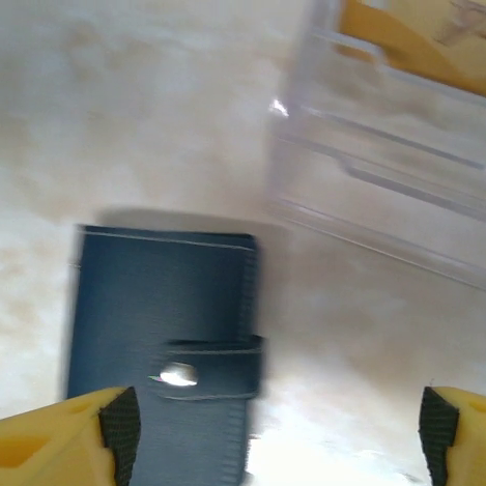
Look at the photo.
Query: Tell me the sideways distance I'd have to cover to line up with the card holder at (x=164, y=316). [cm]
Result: Just about 4.3cm to the left.
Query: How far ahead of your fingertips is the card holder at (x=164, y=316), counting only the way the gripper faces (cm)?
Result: 6.0cm forward.
